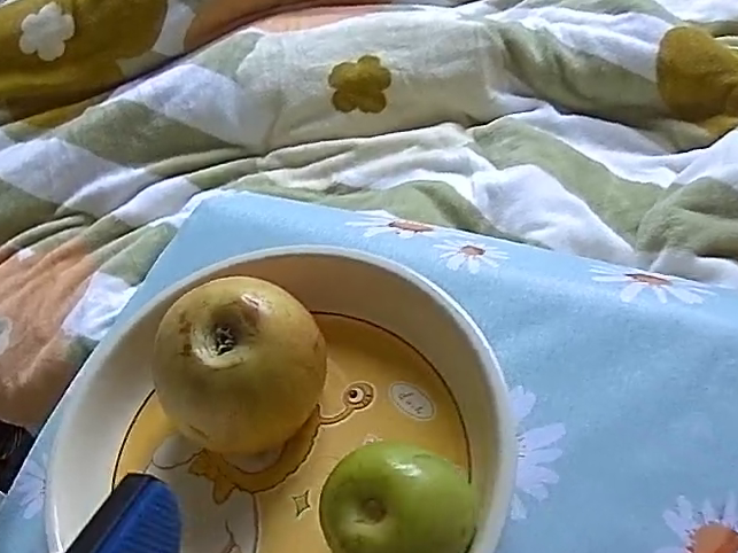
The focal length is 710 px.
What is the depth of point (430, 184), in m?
0.597
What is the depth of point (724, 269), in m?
0.473
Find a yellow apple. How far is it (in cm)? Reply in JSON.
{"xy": [238, 364], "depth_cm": 25.1}
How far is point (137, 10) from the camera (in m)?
0.742
